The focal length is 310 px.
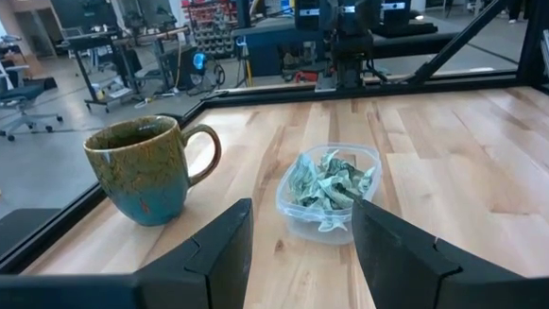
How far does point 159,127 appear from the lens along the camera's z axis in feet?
1.089

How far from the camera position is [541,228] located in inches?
9.39

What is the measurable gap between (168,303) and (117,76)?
4093 millimetres

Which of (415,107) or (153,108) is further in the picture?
(153,108)

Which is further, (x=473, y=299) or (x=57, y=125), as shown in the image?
(x=57, y=125)

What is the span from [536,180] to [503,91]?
223 mm

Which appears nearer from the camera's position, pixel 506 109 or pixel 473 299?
pixel 473 299

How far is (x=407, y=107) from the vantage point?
0.446 meters

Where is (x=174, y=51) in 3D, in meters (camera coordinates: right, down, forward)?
(-1.051, -1.082, 3.222)

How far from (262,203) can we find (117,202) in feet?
0.472

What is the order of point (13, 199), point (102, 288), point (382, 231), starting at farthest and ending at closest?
point (13, 199) > point (382, 231) > point (102, 288)

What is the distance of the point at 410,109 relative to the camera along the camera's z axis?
439 mm

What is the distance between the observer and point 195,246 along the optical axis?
0.070 metres

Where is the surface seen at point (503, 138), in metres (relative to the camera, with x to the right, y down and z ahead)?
(0.261, -0.018, 0.344)

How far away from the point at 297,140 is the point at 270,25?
2.194ft

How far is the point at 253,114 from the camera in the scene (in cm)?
50.3

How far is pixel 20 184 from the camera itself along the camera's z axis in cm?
216.9

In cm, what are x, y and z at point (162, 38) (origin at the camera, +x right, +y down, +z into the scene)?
(-118.7, -122.7, 323.7)

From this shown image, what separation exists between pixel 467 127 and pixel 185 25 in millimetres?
3553

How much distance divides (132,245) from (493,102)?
0.485 m

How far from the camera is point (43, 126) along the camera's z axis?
3.080 m

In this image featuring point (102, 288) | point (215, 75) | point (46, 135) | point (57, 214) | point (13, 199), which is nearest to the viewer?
point (102, 288)

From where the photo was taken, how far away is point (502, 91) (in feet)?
1.465
